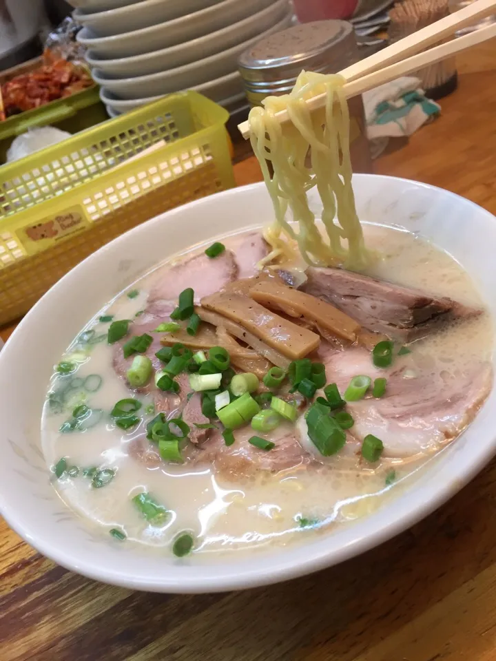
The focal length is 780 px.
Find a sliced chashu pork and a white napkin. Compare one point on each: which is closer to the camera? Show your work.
Sliced chashu pork: at (384, 303), depth ≈ 38.7 cm
White napkin: at (396, 111), depth ≈ 54.6 cm
Depths: 38.7 < 54.6
Closer: sliced chashu pork
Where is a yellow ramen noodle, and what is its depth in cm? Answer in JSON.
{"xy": [302, 178], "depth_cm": 41.6}
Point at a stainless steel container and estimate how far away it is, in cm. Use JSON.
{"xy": [307, 55], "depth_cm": 46.0}
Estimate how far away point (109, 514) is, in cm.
35.4
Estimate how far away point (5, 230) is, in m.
0.484
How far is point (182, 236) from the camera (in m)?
0.485
